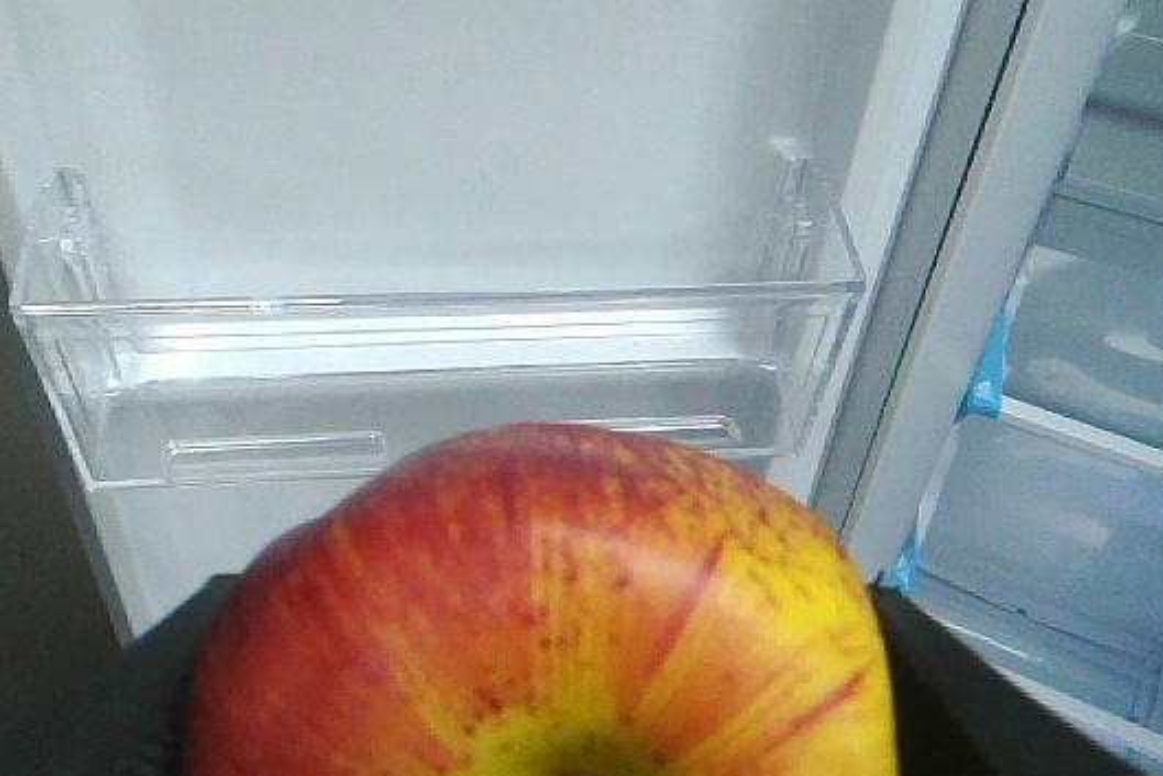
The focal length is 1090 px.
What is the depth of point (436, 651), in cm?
8.4
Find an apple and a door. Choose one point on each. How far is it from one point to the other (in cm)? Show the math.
Apple: at (548, 664), depth ~ 8.4 cm
Door: at (412, 95), depth ~ 39.2 cm
Difference in the image plane ~ 13.7 cm
Depth difference = 39.2 - 8.4 = 30.8 cm
Straight-line distance = sqrt(difference in the image plane**2 + depth difference**2) = sqrt(13.7**2 + 30.8**2) = 33.7 cm
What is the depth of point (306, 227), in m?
0.420
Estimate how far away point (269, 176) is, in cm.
40.5
